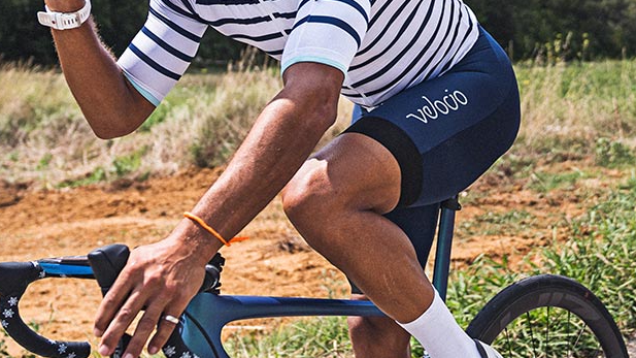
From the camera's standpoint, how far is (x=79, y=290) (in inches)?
261

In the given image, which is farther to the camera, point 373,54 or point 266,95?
point 266,95

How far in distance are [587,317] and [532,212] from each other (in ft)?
16.1

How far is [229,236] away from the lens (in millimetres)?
1811

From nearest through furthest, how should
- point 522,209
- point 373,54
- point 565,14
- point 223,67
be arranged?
point 373,54
point 522,209
point 223,67
point 565,14

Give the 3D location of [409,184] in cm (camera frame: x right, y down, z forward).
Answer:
(21, 1, 228)

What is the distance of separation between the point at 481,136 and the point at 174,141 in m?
8.71

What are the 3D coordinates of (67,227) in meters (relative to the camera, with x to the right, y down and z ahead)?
(-2.10, 0.40, 8.74)

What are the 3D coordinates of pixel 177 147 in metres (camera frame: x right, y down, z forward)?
(-1.49, -0.34, 10.98)

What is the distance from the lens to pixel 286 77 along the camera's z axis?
202cm

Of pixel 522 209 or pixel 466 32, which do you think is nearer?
pixel 466 32

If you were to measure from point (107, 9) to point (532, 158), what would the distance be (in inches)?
1225

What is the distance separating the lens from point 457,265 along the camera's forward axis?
245 inches

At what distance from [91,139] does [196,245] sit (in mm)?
10884

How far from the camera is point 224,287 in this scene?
6193 millimetres

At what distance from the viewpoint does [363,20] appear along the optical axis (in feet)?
6.85

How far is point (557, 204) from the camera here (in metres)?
8.07

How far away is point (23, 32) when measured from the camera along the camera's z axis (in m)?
39.9

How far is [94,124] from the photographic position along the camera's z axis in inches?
104

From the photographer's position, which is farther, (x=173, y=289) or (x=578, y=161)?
(x=578, y=161)

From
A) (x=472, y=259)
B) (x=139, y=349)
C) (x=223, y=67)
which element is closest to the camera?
(x=139, y=349)

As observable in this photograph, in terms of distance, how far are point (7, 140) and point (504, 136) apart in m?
11.1

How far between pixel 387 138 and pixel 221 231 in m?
0.58
